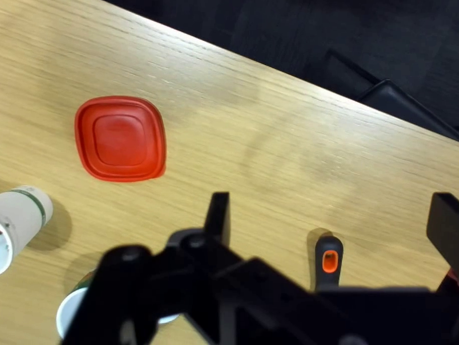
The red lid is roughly 116mm across.
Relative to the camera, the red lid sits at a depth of 477mm.
